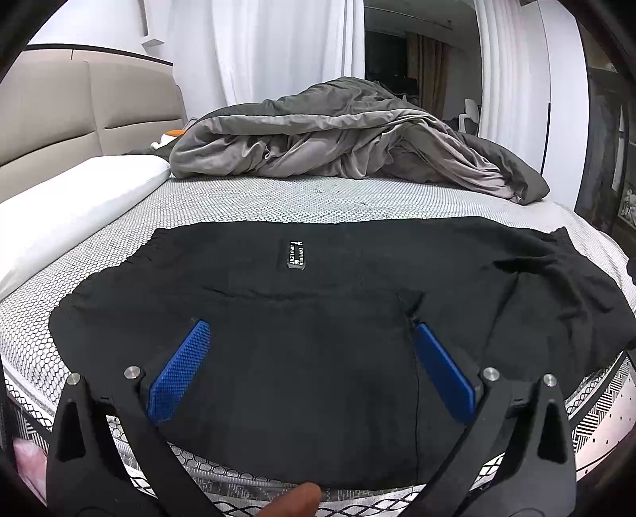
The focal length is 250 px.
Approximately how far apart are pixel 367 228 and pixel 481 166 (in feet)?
2.618

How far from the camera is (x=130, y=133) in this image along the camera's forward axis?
101.3 centimetres

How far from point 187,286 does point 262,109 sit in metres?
0.653

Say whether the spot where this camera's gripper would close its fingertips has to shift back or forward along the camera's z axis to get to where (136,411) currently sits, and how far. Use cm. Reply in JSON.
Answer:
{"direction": "back", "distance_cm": 8.3}

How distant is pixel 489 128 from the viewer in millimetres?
1891

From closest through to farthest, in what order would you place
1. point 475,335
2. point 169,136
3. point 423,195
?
point 475,335, point 423,195, point 169,136

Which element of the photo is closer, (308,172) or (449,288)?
(449,288)

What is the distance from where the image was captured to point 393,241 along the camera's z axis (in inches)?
15.56

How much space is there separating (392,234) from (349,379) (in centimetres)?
28.6

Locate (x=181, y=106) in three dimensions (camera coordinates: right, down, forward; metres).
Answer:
(-1.133, -1.288, 1.644)

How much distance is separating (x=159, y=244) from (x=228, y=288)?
0.607 ft

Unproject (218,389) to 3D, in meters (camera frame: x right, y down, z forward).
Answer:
(-0.077, 0.112, 0.172)

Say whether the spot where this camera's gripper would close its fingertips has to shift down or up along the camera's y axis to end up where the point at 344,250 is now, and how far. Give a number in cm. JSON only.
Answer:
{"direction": "up", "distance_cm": 4.1}

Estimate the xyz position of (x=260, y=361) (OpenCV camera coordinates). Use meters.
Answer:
(-0.046, 0.096, 0.203)

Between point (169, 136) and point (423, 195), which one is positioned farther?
point (169, 136)

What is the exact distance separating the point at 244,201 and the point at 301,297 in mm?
419

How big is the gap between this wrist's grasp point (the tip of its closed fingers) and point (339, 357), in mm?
102

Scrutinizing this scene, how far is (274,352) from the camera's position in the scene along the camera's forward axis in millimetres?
213

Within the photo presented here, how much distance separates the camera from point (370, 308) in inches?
10.26

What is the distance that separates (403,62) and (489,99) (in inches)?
70.81

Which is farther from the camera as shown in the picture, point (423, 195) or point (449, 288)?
point (423, 195)

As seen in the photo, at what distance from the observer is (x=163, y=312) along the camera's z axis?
239 mm

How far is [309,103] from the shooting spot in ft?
2.328

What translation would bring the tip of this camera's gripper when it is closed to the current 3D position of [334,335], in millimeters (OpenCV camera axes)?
(23, 44, 102)

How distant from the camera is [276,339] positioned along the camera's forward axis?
8.91 inches

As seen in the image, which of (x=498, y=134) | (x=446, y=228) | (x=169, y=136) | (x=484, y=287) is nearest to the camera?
(x=484, y=287)

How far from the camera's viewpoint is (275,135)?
0.730 metres
